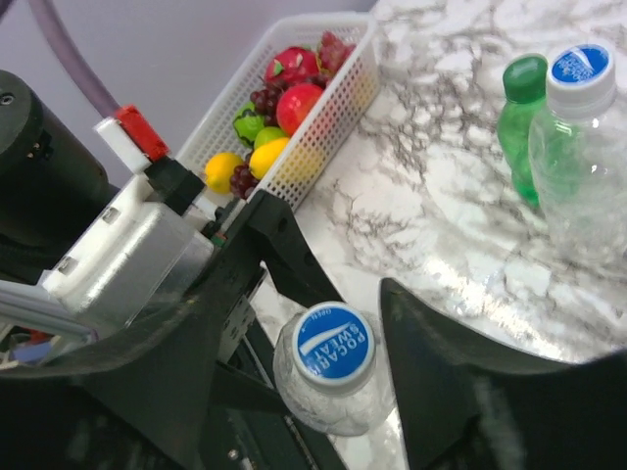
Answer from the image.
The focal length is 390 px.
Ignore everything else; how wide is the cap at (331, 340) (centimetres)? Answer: 2.8 cm
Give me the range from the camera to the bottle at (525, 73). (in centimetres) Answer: 27.1 cm
